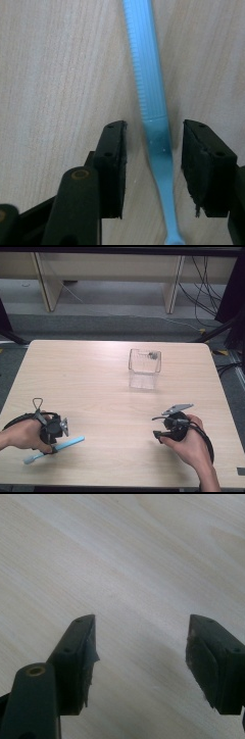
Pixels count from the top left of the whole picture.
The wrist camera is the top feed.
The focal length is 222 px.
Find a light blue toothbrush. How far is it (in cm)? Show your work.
Position in the image: (152, 96)
Edges: (143, 124), (168, 120)
Apparent size = sqrt((168 - 143)**2 + (124 - 120)**2) = 25 px
Actual size ~ 1.2 cm
Distance from the camera = focal length * actual size / apparent size = 222 * 1.2 / 25 = 10.7 cm
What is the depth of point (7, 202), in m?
0.126
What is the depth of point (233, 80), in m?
0.110
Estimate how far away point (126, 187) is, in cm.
12.5
